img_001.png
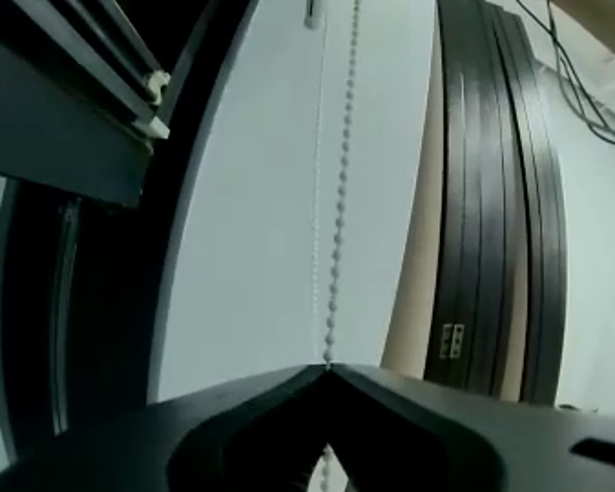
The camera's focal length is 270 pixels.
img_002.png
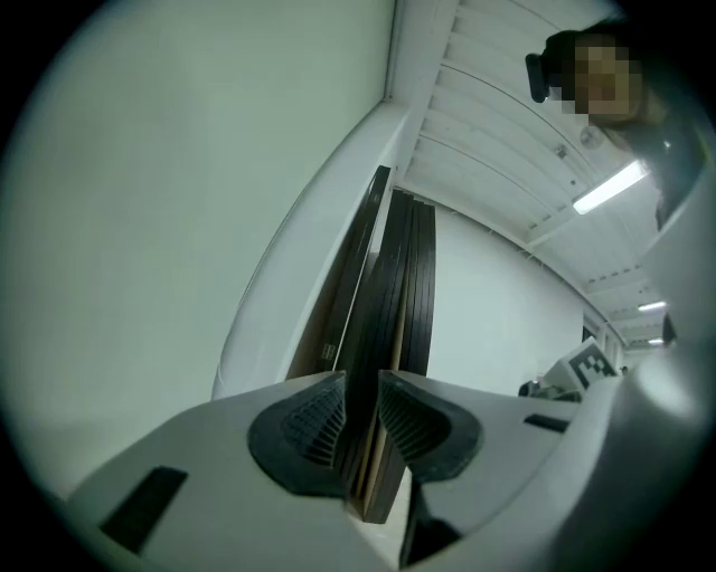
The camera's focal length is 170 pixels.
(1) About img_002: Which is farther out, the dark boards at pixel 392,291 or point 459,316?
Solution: Point 459,316
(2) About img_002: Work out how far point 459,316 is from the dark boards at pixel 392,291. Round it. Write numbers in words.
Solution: One hundred seventeen centimetres
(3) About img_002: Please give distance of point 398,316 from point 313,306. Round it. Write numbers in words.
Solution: Thirty-five centimetres
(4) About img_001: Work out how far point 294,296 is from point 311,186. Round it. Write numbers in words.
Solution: Twelve centimetres
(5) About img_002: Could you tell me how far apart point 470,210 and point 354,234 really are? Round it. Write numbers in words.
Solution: One hundred eighty-seven centimetres
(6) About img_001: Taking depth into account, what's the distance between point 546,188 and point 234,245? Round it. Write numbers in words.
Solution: Sixty-seven centimetres
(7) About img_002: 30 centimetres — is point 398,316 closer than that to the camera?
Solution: No
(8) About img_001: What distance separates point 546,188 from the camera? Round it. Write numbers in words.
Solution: Forty-nine centimetres
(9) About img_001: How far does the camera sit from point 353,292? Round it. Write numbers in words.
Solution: Thirty centimetres
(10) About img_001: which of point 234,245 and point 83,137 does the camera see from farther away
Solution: Point 234,245
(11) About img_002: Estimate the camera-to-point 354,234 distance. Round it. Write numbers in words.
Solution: Sixty-eight centimetres
